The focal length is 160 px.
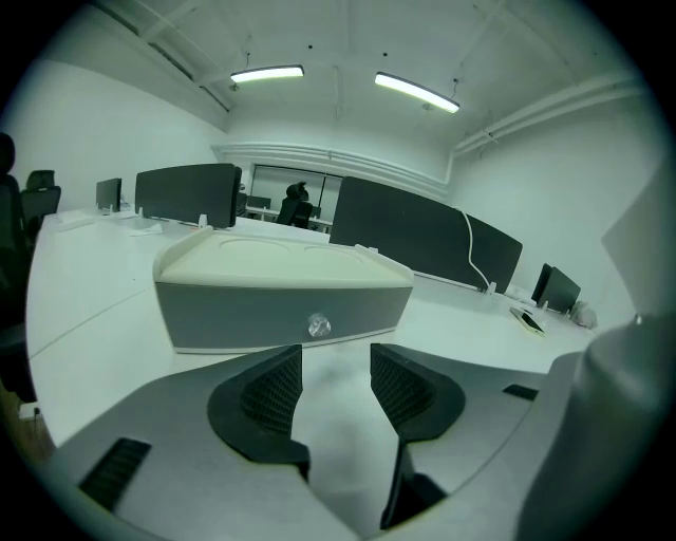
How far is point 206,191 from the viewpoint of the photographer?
18.15 inches

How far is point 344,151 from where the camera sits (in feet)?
8.320

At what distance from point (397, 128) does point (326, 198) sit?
2.052m

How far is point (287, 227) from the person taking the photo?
3.290ft

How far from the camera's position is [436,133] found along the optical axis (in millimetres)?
2285

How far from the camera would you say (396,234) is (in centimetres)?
46.9

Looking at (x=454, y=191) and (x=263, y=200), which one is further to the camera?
(x=263, y=200)

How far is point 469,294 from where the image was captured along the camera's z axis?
17.49 inches

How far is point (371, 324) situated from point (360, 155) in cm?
318.4

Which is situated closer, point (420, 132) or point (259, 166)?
point (420, 132)

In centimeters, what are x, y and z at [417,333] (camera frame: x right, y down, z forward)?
(11.7, 9.5, 20.8)

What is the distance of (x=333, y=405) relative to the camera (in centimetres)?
9.8

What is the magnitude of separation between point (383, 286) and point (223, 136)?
4734 mm

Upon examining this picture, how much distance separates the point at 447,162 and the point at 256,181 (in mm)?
4241

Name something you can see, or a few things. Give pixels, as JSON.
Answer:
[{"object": "small clear knob", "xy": [320, 325]}]

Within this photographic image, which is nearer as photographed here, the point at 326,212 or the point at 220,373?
the point at 220,373

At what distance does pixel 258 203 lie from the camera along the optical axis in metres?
3.294

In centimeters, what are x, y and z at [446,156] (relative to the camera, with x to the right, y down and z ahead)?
(215.9, -219.9, 241.5)
